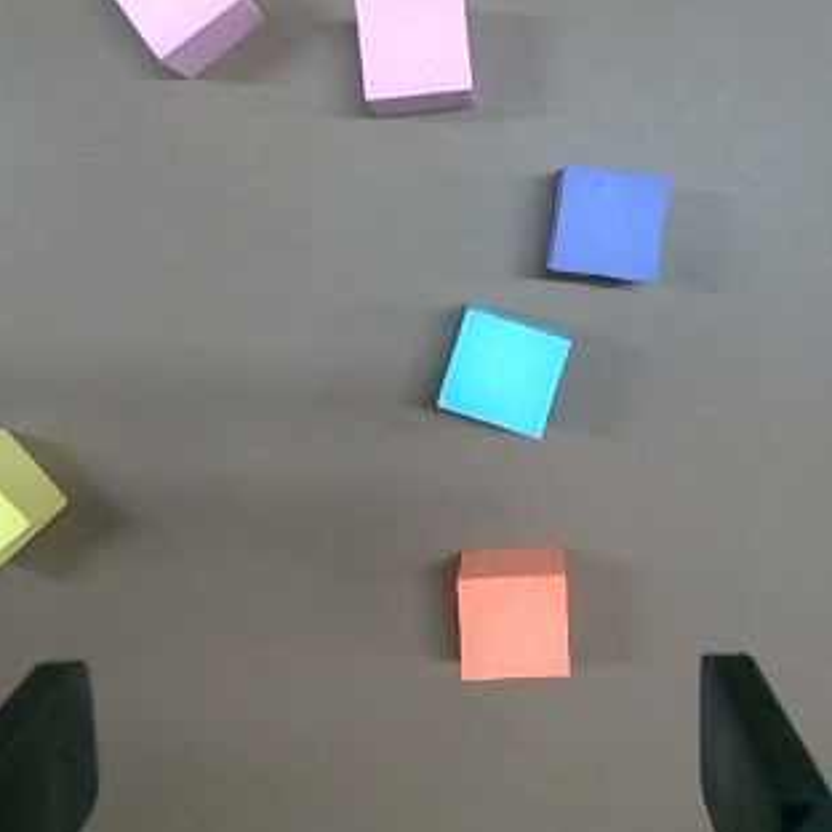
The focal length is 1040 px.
Operator: Give me the width of the orange block located at [513, 609], please. In meters, please. Just the number.
Robot: 0.063
Operator: Estimate how far from the lens the orange block located at [513, 609] is. In meters, please. Just the number.
Robot: 0.582
